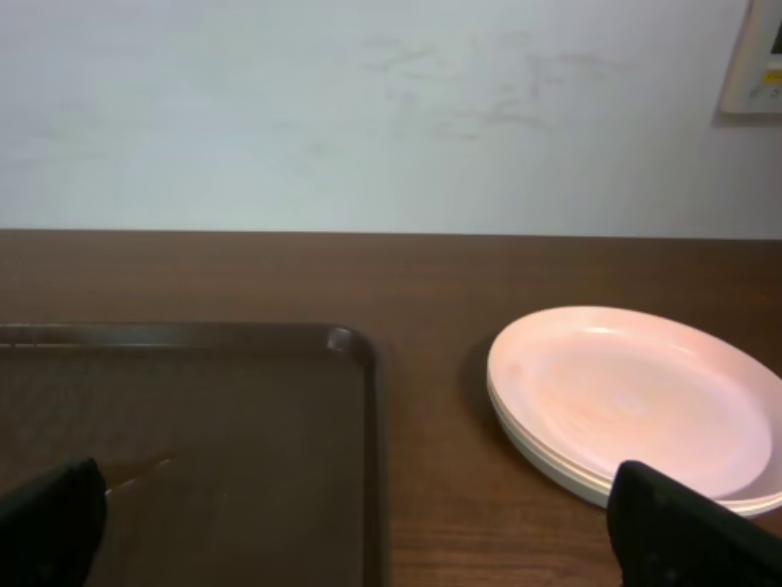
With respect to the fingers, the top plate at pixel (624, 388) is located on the right.
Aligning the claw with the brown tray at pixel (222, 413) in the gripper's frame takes 90 mm left and 151 mm down.
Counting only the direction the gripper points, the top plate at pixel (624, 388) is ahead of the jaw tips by 233 mm.
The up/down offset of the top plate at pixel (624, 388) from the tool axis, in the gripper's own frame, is 141 mm down.
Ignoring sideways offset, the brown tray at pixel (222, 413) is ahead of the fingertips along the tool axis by 217 mm.
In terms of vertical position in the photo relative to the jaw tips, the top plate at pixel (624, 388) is further up.
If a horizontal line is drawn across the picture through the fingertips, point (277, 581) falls below it.
